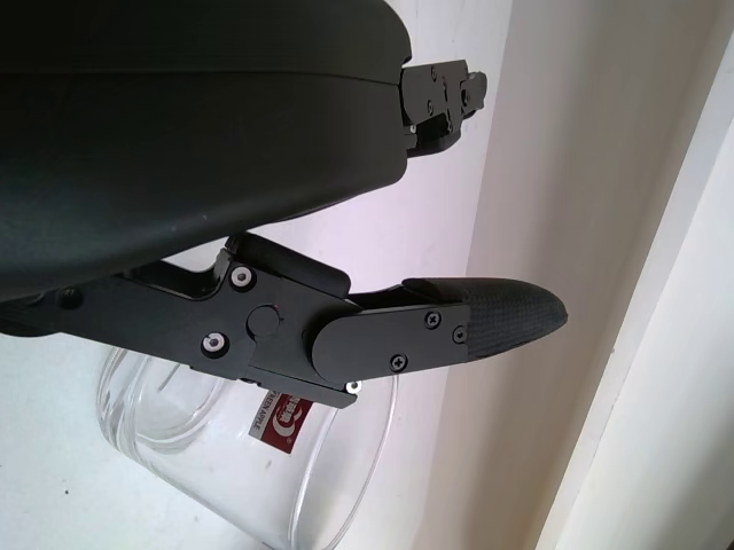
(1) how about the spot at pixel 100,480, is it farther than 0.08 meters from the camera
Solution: Yes.
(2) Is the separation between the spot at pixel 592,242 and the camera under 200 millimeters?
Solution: No.
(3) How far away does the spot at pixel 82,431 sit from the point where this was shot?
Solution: 12.6 centimeters.
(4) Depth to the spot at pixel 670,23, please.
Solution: 23.2 centimeters.
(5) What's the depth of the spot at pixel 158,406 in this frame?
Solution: 13.7 centimeters.
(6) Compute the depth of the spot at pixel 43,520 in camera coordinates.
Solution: 12.4 centimeters.
